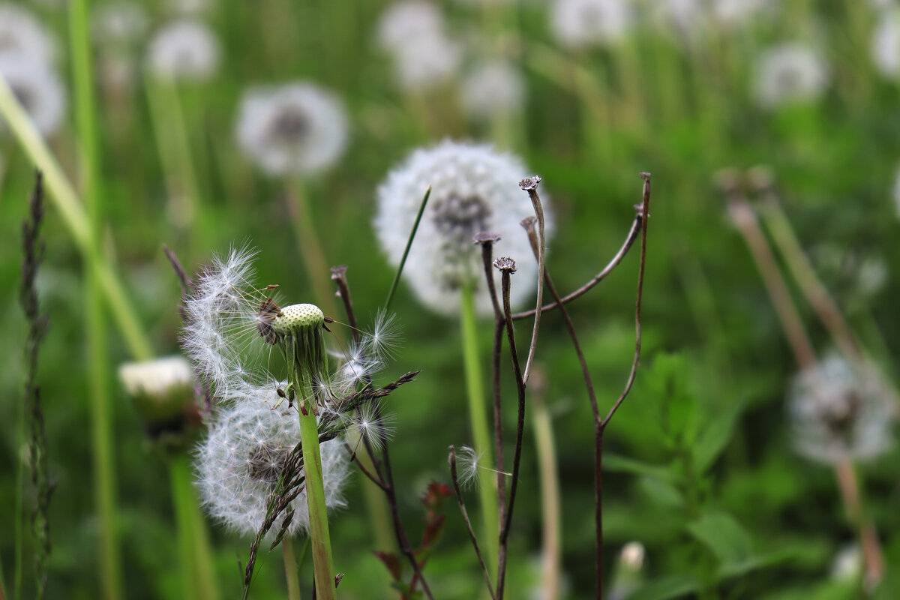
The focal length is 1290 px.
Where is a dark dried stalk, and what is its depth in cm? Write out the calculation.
Pixel: (541, 251)
Edge pixels: (526, 384), (536, 175)
Span in pixels = sqrt((536 - 526)^2 + (384 - 175)^2) = 209 px
Real span: about 4.5 cm
Distance from the camera = focal length * real span / span in pixels = 1290 * 4.5 / 209 = 27.8 cm
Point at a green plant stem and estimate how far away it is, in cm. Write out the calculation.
Pixel: (478, 427)
Edge pixels: (465, 287), (495, 576)
Span in pixels = sqrt((495 - 465)^2 + (576 - 287)^2) = 291 px
Real span: about 8.3 cm
Distance from the camera = focal length * real span / span in pixels = 1290 * 8.3 / 291 = 36.8 cm
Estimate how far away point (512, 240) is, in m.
0.400
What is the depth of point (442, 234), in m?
0.390
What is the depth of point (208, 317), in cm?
28.9
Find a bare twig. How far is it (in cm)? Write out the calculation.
Pixel: (638, 302)
Edge pixels: (604, 428), (649, 175)
Span in pixels = sqrt((649 - 604)^2 + (428 - 175)^2) = 257 px
Real span: about 5.6 cm
Distance from the camera = focal length * real span / span in pixels = 1290 * 5.6 / 257 = 28.1 cm
